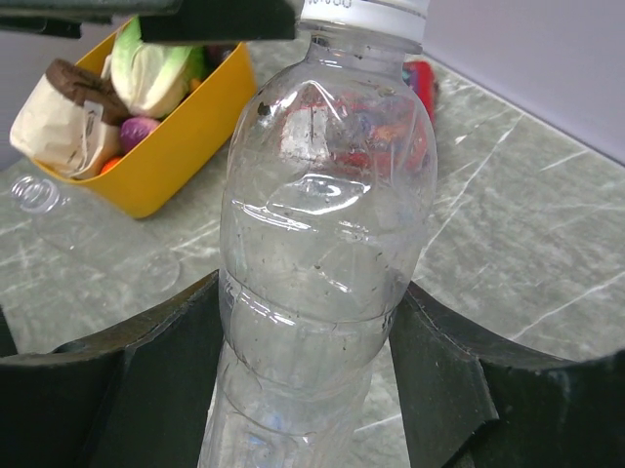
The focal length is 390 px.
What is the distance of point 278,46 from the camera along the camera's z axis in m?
0.668

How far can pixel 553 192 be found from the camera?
0.459m

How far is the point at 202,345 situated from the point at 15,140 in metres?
0.503

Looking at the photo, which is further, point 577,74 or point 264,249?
point 577,74

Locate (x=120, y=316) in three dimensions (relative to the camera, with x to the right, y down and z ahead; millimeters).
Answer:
(-250, 106, 479)

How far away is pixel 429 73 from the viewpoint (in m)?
0.532

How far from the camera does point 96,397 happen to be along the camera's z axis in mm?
63

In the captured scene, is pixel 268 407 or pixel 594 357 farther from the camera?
pixel 594 357

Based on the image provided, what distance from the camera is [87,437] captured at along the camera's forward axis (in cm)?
6.5

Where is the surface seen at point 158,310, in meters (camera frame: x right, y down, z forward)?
(-0.043, 0.021, 0.101)

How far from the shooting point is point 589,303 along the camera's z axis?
39.6 centimetres

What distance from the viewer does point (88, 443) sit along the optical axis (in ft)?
0.214

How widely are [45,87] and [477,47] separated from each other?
1.825 ft

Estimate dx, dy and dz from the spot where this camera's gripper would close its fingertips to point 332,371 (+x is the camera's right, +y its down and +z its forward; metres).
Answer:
(0.009, 0.020, -0.043)

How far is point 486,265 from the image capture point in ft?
1.418

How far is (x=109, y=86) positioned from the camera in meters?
0.514

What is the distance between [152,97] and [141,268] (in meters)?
0.220

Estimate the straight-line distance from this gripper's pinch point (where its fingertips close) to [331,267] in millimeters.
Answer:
57

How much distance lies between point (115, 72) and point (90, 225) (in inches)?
8.60

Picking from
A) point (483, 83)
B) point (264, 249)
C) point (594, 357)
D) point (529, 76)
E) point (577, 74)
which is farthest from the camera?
point (483, 83)

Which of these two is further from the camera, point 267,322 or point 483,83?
point 483,83

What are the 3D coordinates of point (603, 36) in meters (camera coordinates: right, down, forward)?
(0.294, -0.203, 0.395)

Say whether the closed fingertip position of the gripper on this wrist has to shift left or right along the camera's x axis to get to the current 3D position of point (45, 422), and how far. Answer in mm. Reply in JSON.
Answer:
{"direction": "left", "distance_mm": 35}

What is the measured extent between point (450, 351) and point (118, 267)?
52.8 centimetres

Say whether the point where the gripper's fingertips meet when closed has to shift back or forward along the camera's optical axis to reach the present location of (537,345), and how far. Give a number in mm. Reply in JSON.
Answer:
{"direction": "forward", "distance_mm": 237}

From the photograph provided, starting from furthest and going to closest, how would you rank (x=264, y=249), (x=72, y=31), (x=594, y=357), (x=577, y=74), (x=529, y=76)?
(x=529, y=76)
(x=577, y=74)
(x=594, y=357)
(x=72, y=31)
(x=264, y=249)

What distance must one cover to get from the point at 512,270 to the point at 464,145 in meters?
0.181
